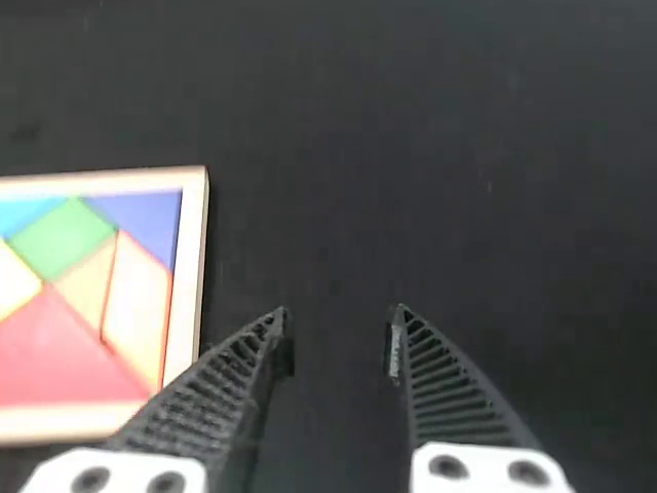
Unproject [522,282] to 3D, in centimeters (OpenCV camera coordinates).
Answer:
(8.2, 1.8, 19.2)

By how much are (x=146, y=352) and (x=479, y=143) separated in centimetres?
17.7

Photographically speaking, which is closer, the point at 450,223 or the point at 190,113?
the point at 450,223

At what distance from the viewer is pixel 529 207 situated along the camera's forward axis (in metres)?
0.21

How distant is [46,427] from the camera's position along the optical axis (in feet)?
0.54

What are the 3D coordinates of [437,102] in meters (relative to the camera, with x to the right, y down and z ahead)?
(0.060, -0.072, 0.244)

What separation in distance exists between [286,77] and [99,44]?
11.9 centimetres

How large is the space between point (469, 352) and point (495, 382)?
0.01 meters

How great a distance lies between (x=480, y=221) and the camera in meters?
0.21

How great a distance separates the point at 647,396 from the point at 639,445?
1.8 centimetres

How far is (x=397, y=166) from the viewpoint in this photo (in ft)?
0.73

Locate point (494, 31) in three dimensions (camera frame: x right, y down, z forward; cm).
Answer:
(9.9, -11.9, 26.9)

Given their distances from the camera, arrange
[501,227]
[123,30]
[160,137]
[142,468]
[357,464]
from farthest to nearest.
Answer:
[123,30]
[160,137]
[501,227]
[357,464]
[142,468]

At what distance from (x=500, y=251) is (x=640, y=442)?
8.4 cm

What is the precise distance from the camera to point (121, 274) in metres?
0.19

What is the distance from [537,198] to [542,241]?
23mm

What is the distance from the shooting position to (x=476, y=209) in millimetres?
211

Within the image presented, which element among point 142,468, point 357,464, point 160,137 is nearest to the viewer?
point 142,468

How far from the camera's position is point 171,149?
0.23 m

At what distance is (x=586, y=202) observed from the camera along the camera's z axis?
8.30 inches

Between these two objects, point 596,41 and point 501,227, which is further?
point 596,41

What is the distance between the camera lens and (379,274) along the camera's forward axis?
0.20 meters
